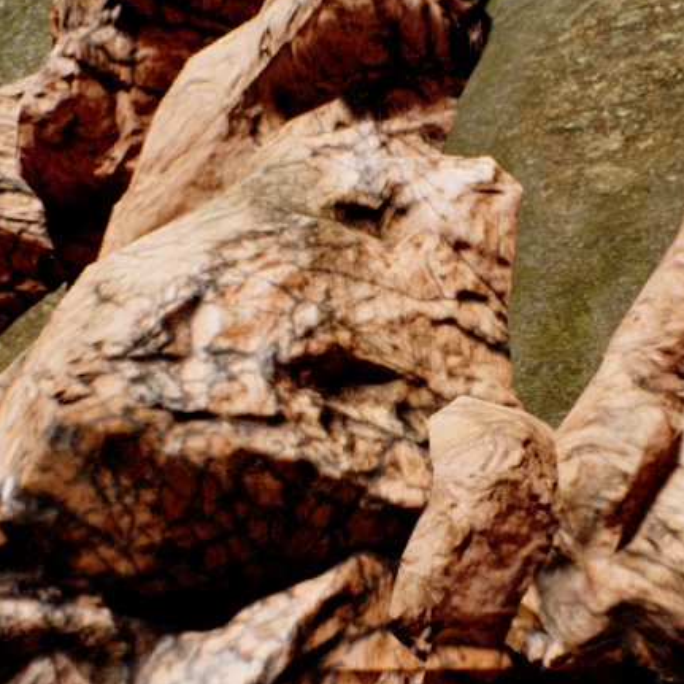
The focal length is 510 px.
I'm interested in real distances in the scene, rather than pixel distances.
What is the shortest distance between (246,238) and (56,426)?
458 cm

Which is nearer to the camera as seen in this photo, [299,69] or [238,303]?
[238,303]

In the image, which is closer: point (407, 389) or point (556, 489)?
point (556, 489)

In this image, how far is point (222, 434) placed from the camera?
757 centimetres

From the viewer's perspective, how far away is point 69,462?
755cm

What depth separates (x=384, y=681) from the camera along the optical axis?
6.91 meters

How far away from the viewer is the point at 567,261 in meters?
10.8

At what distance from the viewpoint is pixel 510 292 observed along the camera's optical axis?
11.3 m

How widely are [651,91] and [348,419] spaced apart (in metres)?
10.2

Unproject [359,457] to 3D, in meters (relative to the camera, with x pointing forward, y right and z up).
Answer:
(7.77, 0.29, -1.81)

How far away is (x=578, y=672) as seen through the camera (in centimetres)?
705

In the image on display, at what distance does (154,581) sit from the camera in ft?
25.1

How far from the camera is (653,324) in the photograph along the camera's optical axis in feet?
25.7

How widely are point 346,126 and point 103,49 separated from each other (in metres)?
13.5

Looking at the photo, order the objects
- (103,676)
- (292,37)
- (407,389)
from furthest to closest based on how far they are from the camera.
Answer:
(292,37) → (407,389) → (103,676)

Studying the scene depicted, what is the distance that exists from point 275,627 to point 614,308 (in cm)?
850

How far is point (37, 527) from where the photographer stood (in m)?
7.54

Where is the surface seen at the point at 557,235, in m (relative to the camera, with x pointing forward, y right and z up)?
(11.17, 4.83, 2.33)

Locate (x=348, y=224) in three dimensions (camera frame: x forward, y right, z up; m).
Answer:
(12.14, 0.19, 2.74)

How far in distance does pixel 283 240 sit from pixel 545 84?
8.27m

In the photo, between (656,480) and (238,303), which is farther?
(238,303)

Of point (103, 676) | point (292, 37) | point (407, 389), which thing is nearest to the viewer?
point (103, 676)

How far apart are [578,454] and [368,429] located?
3.24 metres
